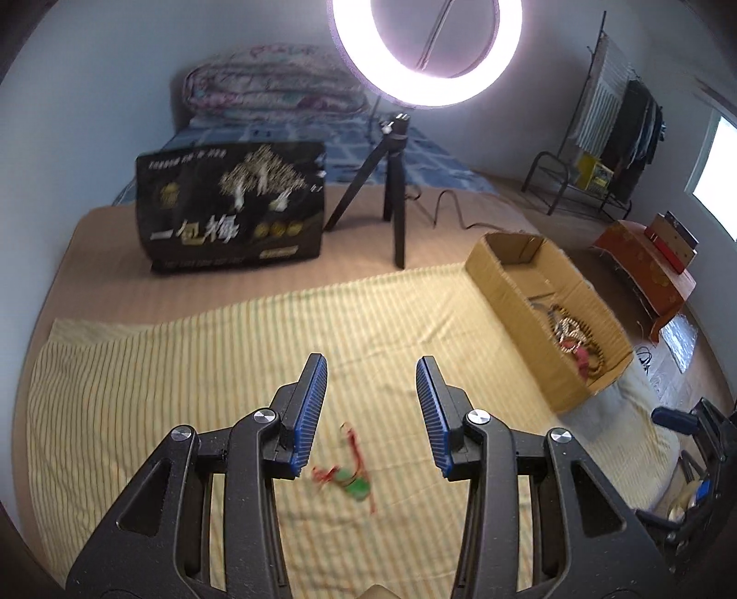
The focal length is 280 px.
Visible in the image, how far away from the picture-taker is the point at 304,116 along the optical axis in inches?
36.05

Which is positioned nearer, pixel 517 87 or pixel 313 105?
pixel 313 105

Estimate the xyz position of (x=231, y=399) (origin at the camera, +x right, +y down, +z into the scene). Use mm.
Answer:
(-123, 96, 218)

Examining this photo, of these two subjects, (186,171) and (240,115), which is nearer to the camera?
(186,171)

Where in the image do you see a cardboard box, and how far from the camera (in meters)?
(521, 295), 0.295 meters

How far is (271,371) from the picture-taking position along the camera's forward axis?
0.248 m

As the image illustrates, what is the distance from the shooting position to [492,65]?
0.252 meters

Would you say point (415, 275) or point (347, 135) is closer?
point (415, 275)

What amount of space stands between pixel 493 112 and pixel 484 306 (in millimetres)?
1862

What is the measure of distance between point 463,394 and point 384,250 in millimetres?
339

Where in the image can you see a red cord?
[353, 479]

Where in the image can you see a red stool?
[645, 267]

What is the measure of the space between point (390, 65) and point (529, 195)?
2.048 m

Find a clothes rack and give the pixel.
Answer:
[613, 138]

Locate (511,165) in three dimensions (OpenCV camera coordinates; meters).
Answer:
(1.136, -0.999, 1.908)

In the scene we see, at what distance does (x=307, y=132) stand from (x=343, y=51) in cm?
71.2

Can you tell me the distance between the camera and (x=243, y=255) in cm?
32.0

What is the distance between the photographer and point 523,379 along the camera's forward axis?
0.287 metres

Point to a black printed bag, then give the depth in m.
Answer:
(231, 208), 0.289 m

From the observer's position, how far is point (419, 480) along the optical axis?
0.199 meters

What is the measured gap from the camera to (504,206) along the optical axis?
64.7 cm

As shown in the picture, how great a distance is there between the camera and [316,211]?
1.080ft

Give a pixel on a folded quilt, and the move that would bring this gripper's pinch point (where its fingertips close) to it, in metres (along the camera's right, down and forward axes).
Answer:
(272, 88), offset (-0.347, -0.762, 0.656)
